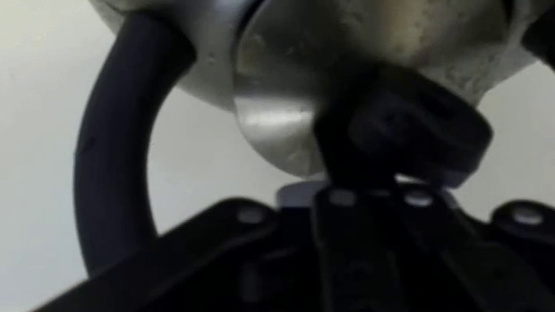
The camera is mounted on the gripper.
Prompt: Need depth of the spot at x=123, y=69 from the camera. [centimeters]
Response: 13.9 centimeters.

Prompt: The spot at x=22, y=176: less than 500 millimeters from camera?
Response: Yes.

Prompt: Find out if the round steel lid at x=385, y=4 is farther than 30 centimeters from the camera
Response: No.

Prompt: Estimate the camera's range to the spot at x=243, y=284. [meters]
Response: 0.120 meters.

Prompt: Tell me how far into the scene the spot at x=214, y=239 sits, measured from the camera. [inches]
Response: 4.5 inches.

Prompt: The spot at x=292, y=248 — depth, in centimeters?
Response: 12.4 centimeters.

